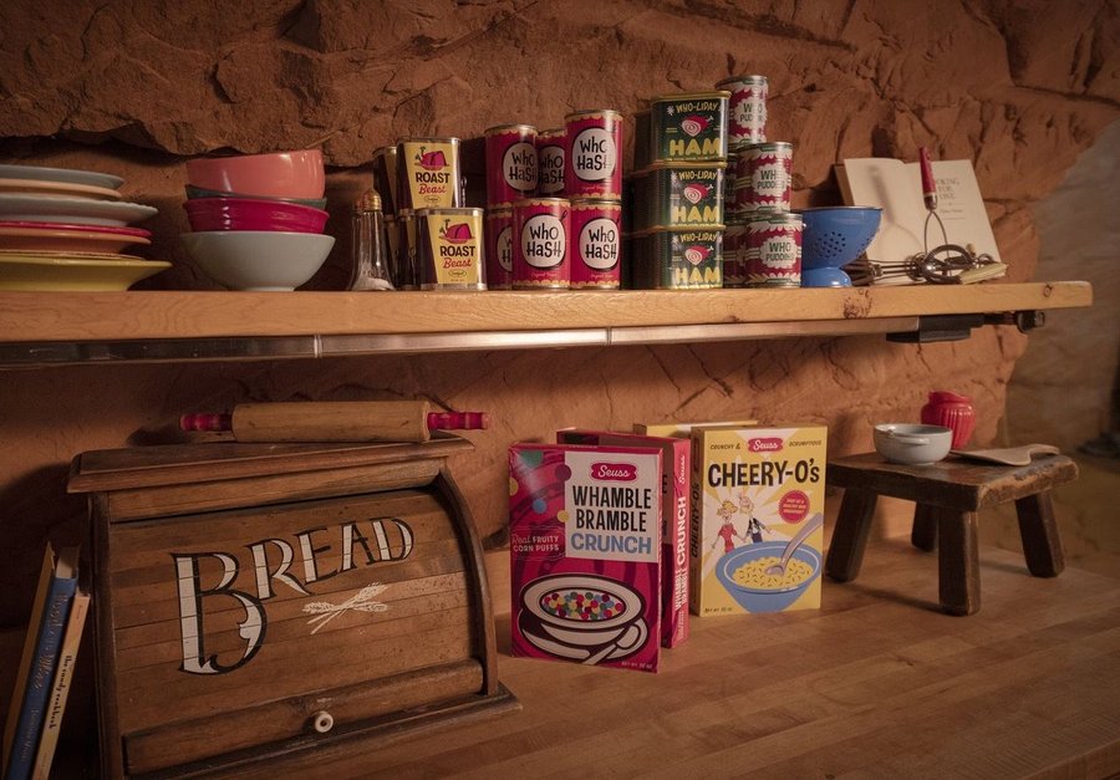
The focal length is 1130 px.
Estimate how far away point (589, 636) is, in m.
1.516
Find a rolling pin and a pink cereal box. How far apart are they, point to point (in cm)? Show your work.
Rolling pin: pixel (334, 421), depth ≈ 139.5 cm
Pink cereal box: pixel (586, 554), depth ≈ 151.3 cm
Difference in the image plane ≈ 36.2 cm
Depth difference = 151.3 - 139.5 = 11.8 cm
Total distance = sqrt(difference in the image plane^2 + depth difference^2) = sqrt(36.2^2 + 11.8^2) = 38.1 cm
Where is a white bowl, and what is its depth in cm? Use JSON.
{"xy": [259, 256], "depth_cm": 128.8}
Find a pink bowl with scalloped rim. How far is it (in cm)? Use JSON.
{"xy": [261, 174], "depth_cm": 131.2}
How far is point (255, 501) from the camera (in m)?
1.330
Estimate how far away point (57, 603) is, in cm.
120.3
